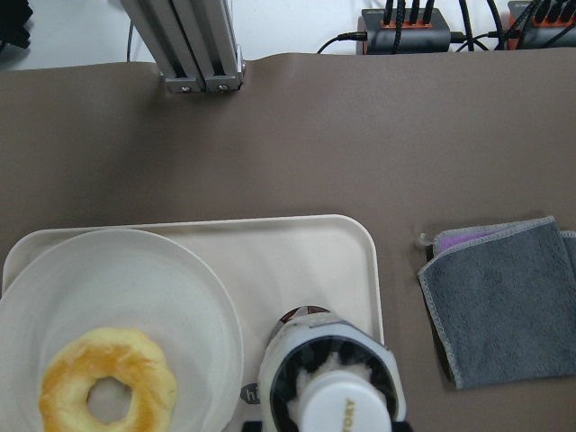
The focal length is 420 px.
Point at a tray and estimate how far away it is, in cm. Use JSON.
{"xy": [276, 265], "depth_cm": 35.1}
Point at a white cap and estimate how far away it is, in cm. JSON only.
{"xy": [338, 400], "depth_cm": 15.7}
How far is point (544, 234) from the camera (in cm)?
34.8
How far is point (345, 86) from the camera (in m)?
0.379
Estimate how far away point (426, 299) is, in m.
0.345
